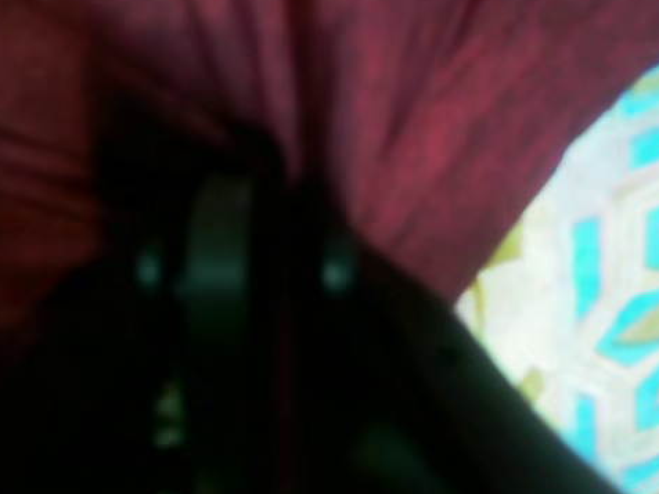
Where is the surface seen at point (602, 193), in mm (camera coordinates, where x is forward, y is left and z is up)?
(137, -47, 9)

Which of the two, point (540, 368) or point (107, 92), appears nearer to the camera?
point (107, 92)

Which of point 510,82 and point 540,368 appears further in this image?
point 540,368

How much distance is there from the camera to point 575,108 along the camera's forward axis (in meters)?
0.112

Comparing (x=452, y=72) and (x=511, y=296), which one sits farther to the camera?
(x=511, y=296)

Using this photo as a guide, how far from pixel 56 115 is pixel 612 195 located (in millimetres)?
95

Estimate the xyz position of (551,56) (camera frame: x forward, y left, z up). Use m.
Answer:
(0.108, -0.030, 0.026)

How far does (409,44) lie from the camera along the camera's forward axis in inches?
3.95

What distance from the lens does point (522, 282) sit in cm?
14.0

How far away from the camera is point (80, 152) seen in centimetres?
9.4

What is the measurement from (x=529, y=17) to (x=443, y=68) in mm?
13

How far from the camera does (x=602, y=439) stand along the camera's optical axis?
0.542ft

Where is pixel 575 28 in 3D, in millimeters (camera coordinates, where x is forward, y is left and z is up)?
(107, -33, 29)

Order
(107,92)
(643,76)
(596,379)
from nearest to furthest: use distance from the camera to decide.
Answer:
(107,92) → (643,76) → (596,379)

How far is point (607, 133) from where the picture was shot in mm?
131

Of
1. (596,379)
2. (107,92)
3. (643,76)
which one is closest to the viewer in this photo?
(107,92)

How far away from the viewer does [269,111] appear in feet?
0.322

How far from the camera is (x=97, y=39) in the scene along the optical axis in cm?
9.0

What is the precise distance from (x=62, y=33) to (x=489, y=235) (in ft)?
0.222

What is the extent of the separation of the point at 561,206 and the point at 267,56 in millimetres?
64

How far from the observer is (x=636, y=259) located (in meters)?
0.146

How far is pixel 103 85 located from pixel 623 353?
11.4cm
